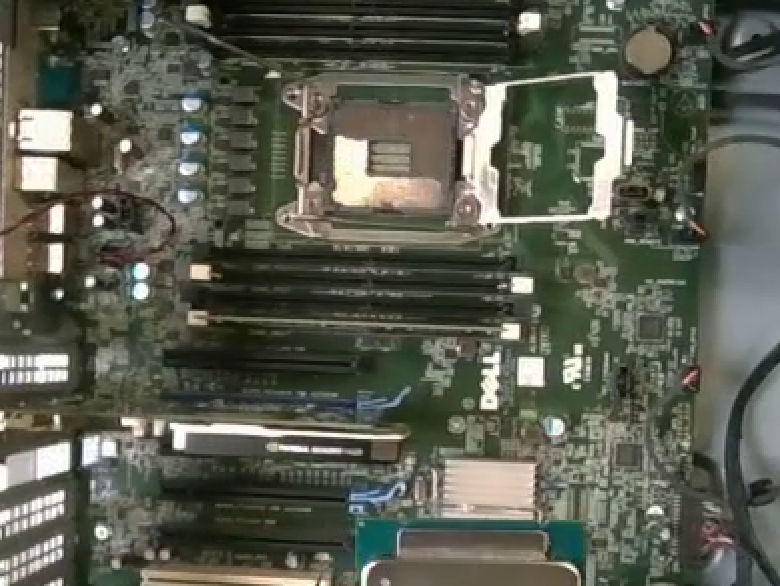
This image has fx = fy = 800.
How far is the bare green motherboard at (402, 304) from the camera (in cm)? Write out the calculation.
Real size ≈ 28.5 cm
Edges: (81, 304), (696, 304)
Size in pixels = 696 − 81 = 615 px
Distance = focal length × real size ÷ size in pixels = 800 × 28.5 ÷ 615 = 37.1 cm
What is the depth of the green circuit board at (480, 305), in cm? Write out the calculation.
Real size ≈ 28.5 cm
Edges: (81, 302), (696, 307)
Size in pixels = √((696 − 81)² + (307 − 302)²) = 615 px
Distance = focal length × real size ÷ size in pixels = 800 × 28.5 ÷ 615 = 37.1 cm
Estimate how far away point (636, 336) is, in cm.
36.2
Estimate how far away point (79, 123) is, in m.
0.35
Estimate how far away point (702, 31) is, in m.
0.35
